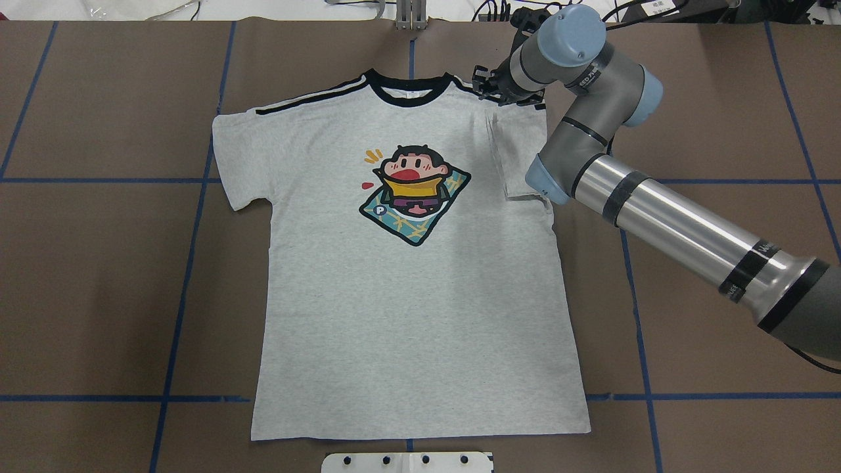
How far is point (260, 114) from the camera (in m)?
0.938
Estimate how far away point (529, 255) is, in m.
0.846
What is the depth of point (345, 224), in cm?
86.2
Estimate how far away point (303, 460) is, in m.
0.723
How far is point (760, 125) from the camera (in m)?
0.956
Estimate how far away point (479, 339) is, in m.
0.790
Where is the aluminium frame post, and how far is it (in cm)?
(410, 14), 99.1 cm
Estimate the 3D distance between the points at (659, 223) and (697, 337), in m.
0.351
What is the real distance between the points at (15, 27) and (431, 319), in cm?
113.2
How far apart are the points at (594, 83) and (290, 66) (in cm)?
65.2
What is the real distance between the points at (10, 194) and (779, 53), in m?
1.620
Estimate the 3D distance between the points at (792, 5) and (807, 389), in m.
0.940
